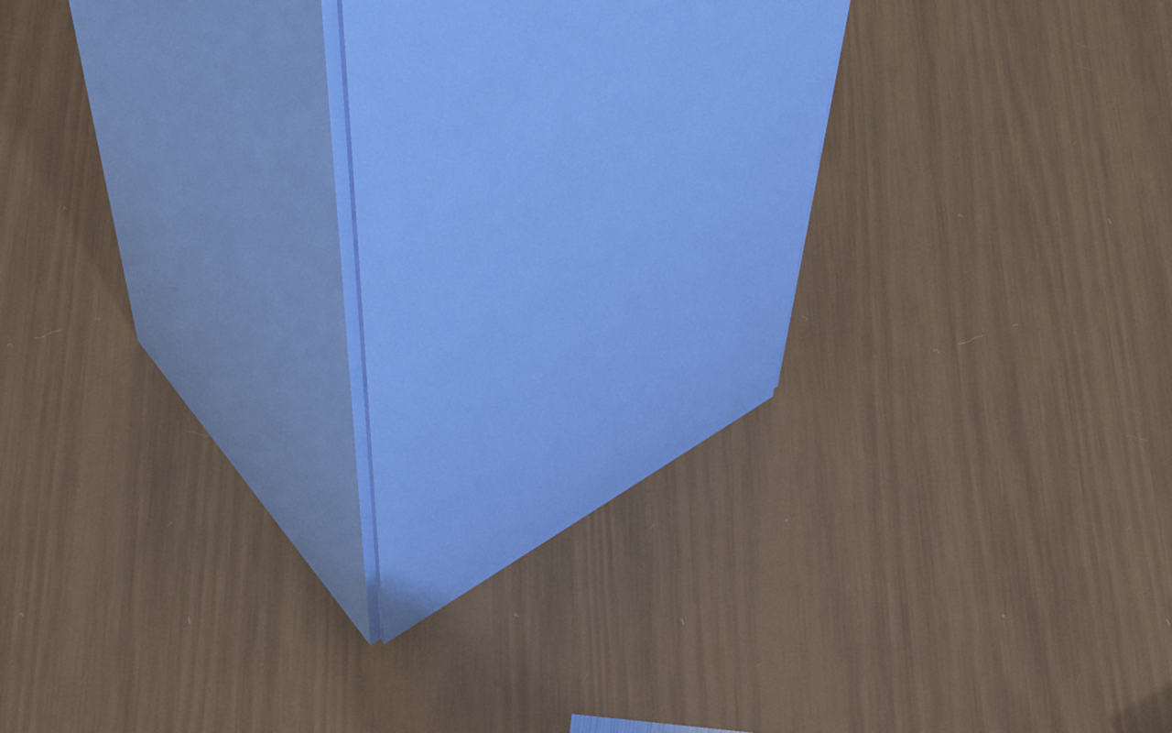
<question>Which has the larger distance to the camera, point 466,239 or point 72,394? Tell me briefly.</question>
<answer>Point 72,394, I'd say.</answer>
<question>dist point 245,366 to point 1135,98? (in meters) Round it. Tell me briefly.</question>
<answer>I get 0.6 metres.</answer>
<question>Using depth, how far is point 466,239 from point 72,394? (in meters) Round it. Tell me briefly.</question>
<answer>Best guess: 0.4 metres.</answer>
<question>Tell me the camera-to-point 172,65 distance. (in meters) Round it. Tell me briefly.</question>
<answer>Approximately 1.1 metres.</answer>
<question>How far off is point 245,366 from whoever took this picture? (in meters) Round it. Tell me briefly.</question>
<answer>Roughly 1.3 metres.</answer>
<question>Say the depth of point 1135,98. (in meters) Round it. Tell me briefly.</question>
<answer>About 1.5 metres.</answer>
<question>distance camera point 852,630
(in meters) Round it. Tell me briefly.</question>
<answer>1.3 metres from the camera.</answer>
